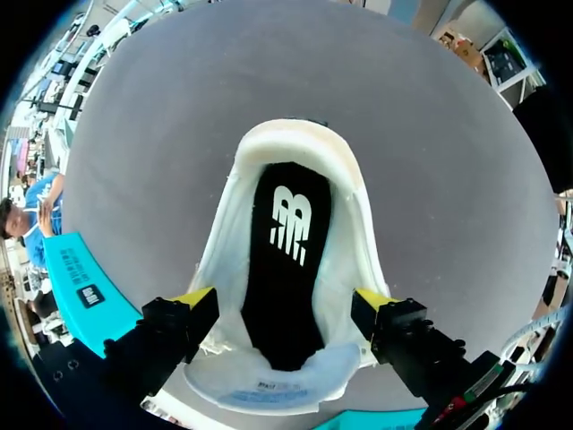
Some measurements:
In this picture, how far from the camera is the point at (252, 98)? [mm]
179

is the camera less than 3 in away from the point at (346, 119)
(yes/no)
no

